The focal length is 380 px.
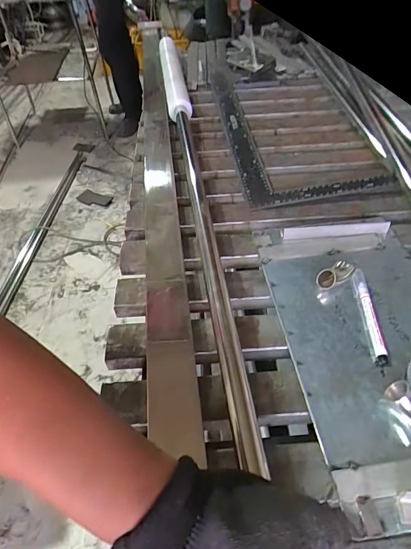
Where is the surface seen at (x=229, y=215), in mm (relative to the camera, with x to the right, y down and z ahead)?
(37, -90, 579)

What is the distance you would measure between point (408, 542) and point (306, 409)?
12.2 cm

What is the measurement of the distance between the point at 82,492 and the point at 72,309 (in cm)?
141.7

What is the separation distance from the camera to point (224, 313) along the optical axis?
39.9 centimetres

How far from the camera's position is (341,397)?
1.230 feet

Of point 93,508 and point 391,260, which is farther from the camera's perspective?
point 391,260

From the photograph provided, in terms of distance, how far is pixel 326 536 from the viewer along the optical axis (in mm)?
244

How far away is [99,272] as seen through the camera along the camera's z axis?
1721mm

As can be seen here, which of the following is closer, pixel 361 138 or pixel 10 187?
pixel 361 138

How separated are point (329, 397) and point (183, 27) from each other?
7.891ft

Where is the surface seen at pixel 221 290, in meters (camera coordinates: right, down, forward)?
(0.017, 0.017, 0.415)

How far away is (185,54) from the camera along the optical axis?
3.550 feet

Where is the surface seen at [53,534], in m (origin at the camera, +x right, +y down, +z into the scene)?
(-0.411, 0.702, 1.024)

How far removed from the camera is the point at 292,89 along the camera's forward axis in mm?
861

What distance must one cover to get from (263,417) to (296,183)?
0.391m

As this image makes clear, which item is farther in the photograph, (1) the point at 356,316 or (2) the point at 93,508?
(1) the point at 356,316

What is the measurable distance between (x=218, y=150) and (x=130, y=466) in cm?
56.9

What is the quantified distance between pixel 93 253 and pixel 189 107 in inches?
46.09

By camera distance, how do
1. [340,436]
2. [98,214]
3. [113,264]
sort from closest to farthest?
[340,436]
[113,264]
[98,214]

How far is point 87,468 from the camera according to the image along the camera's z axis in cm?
25.1

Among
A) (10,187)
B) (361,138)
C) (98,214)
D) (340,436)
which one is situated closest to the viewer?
(340,436)

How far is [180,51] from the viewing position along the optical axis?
1.064 m

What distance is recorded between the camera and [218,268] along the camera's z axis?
0.429m
